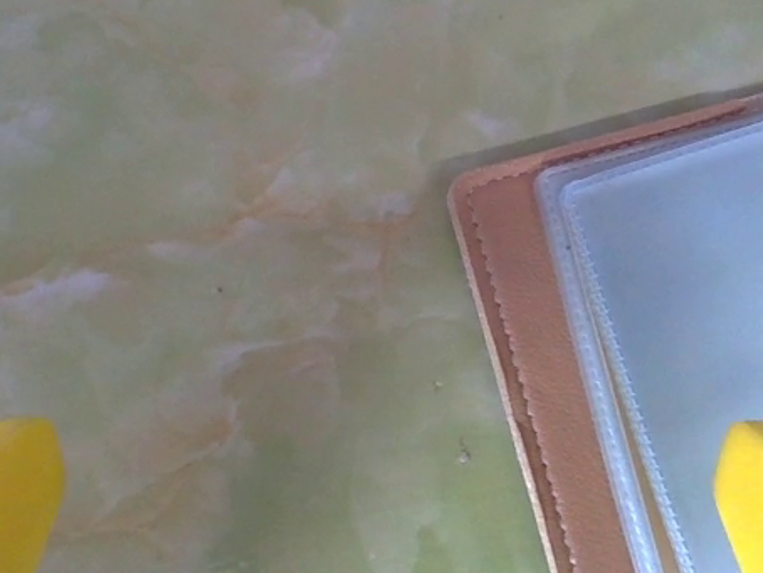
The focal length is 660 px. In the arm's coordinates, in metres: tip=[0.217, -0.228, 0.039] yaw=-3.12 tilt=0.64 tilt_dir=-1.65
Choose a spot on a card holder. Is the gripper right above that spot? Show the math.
Card holder: at (736, 261)
Going straight down, the gripper lands at: (377, 385)
Gap right in the image ≈ 0.067 m
Gap up in the image ≈ 0.024 m
Image right, in the arm's axes = (cos(yaw), sin(yaw)) = (cos(-3.12), sin(-3.12)) = (-1.000, -0.022)
Image up, in the arm's axes = (-sin(yaw), cos(yaw)) = (0.022, -1.000)
Move = gap right × image right + gap up × image up = 0.067 × (-1.000, -0.022) + 0.024 × (0.022, -1.000) = (-0.066, -0.025) m
New position = tip + move = (0.217, -0.228) + (-0.066, -0.025) = (0.151, -0.253) m
Length of the move = √((-0.066)² + (-0.025)²) = 0.071 m
Lined up (within 0.02 m)? 0.071 ≥ 0.02, so no
